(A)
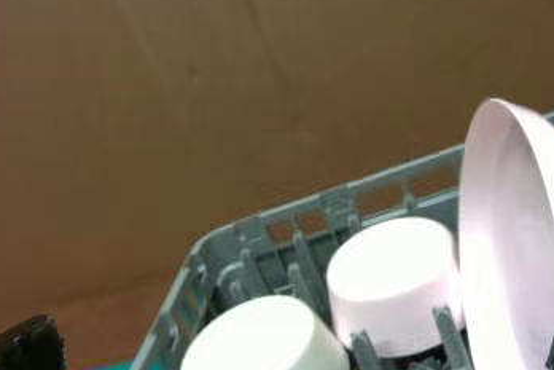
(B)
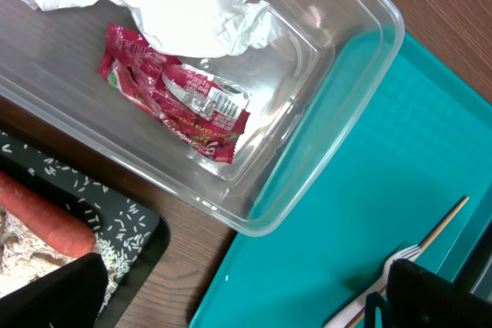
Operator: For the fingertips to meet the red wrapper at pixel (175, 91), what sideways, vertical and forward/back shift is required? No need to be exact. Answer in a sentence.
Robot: The fingertips need to go 61 mm to the left, 17 mm up and 183 mm forward.
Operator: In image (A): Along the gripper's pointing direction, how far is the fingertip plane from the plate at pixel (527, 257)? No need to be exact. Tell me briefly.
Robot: 178 mm in the pointing direction.
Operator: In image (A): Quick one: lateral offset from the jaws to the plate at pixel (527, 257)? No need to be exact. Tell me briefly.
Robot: Just about 127 mm to the right.
